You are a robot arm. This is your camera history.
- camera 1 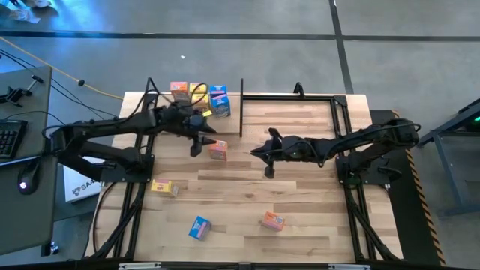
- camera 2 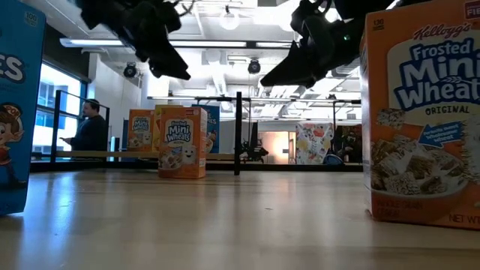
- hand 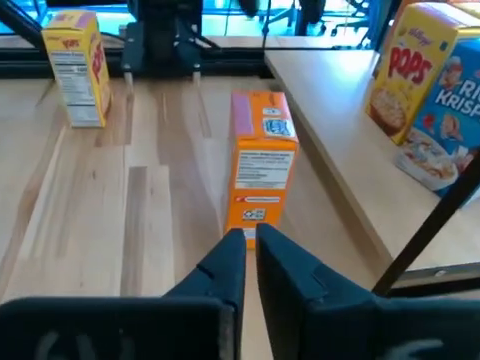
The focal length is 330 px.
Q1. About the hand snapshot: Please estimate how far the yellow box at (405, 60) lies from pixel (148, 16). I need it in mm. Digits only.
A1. 351

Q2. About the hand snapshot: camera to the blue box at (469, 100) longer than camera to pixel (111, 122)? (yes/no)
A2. no

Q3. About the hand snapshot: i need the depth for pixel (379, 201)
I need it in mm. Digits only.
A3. 297

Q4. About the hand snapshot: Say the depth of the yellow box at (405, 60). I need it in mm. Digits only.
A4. 335

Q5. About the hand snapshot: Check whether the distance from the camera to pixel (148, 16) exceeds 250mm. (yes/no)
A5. yes

